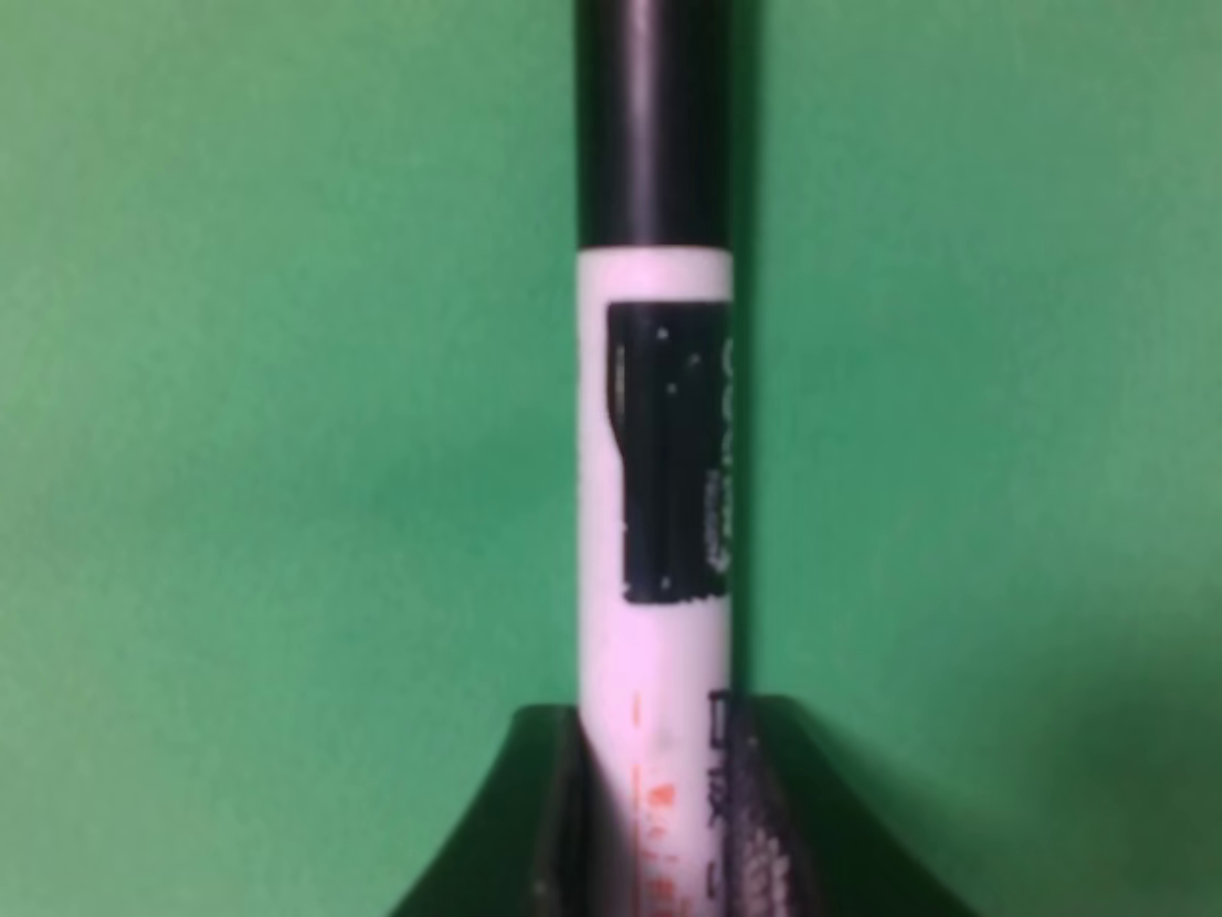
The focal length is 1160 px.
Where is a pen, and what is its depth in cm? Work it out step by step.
Position in the image: (653, 480)
Endpoints: (580, 458), (732, 458)
Apparent size = 732 - 580 = 152 px
True size ≈ 1.4 cm
Depth = focal length · true size / apparent size = 1160 · 1.4 / 152 = 10.7 cm
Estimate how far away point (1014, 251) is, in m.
0.121
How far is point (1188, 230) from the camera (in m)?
0.122
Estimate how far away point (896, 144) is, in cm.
12.0
